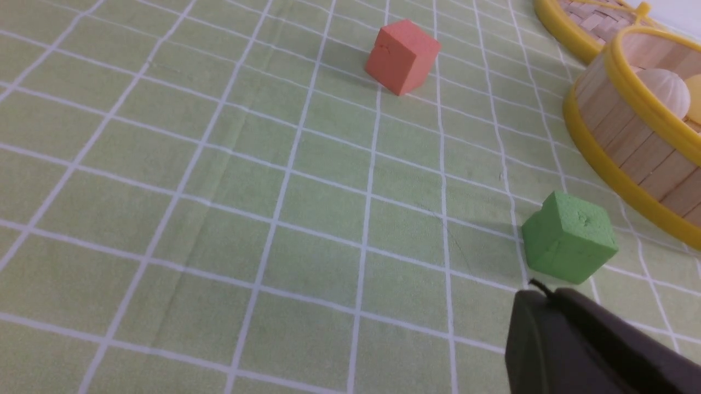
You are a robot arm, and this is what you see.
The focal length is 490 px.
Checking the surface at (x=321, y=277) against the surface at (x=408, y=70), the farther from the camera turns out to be the surface at (x=408, y=70).
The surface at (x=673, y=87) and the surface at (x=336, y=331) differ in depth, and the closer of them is the surface at (x=336, y=331).
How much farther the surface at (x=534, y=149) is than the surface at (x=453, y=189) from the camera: 2.5 in.
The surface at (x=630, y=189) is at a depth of 14.3 in.
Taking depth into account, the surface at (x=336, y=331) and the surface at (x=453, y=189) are 5.2 in apart.
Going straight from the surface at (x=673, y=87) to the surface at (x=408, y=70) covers 8.3 in.
